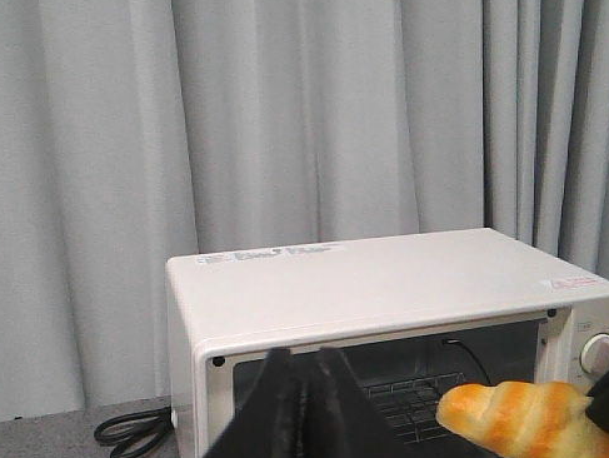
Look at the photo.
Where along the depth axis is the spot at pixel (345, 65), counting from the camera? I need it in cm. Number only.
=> 70.0
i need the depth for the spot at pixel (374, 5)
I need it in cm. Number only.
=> 67.5
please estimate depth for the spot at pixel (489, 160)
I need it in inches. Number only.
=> 32.1
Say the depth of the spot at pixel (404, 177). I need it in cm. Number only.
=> 73.3
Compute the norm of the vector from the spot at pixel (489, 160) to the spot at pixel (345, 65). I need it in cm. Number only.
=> 24.8
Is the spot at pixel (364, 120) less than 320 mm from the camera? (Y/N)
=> N
